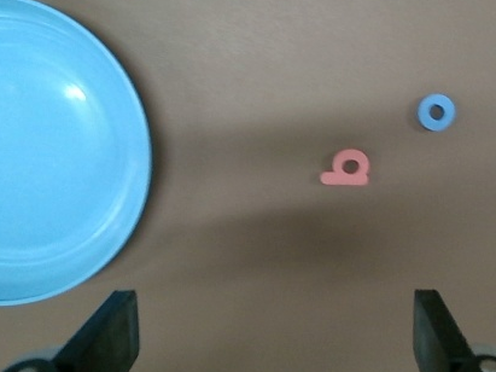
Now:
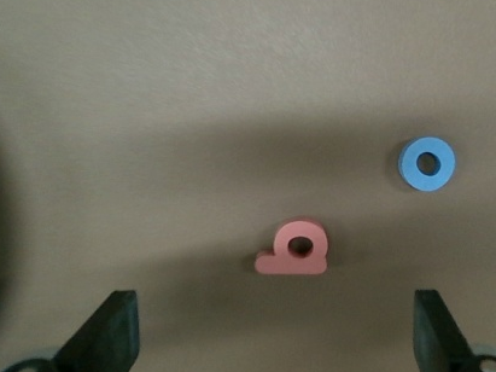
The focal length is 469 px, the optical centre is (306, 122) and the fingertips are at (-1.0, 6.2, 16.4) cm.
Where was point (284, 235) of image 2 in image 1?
[339, 158]
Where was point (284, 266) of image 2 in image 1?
[340, 179]
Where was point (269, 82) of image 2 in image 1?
[331, 56]
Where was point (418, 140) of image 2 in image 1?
[430, 96]
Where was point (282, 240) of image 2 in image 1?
[338, 162]
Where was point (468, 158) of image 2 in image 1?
[463, 109]
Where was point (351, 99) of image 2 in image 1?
[385, 68]
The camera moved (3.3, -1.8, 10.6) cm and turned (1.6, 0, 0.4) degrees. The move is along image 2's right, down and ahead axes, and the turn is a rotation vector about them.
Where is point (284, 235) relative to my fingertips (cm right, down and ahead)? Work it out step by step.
Same point in image 1: (339, 158)
Lens distortion: small
Without the rotation = (339, 158) rotated by (-1.6, 0, -0.4) degrees = (339, 171)
Shift in y = 171 - 235 = -64 px
Pixels from centre = 171 - 122 = 49 px
Depth = (focal length * move down - pixels from centre * move ahead) / shift = (469 * (-1.8) - 49 * 10.6) / (-64) = (-844.2 - 519.4) / (-64) = -1363.6 / (-64) = 21.3 cm
Right of the camera = (x - centre x) * depth / focal length = (284 - 306) * 21.3 / 469 = -1.0 cm
Down from the camera = (y - centre y) * depth / focal length = (235 - 122) * 21.3 / 469 = 5.1 cm
From the fingertips = (right, down, depth) - fingertips = (-1.0, 5.1, 21.3) - (-1.0, 6.2, 16.4) = (0.0, -1.1, 4.9) cm
Between the fingers? no
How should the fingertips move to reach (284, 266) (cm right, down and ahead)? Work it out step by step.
Same point in image 1: (340, 179)
Lens distortion: small
Without the rotation = (340, 179) rotated by (-1.6, 0, -0.4) degrees = (341, 192)
Shift in y = 192 - 266 = -74 px
Pixels from centre = 192 - 122 = 70 px
Depth = (focal length * move down - pixels from centre * move ahead) / shift = (469 * (-1.8) - 70 * 10.6) / (-74) = (-844.2 - 742) / (-74) = -1586.2 / (-74) = 21.4 cm
Right of the camera = (x - centre x) * depth / focal length = (284 - 306) * 21.4 / 469 = -1.0 cm
Down from the camera = (y - centre y) * depth / focal length = (266 - 122) * 21.4 / 469 = 6.6 cm
From the fingertips = (right, down, depth) - fingertips = (-1.0, 6.6, 21.4) - (-1.0, 6.2, 16.4) = (0.0, 0.4, 5.0) cm
Between the fingers? no
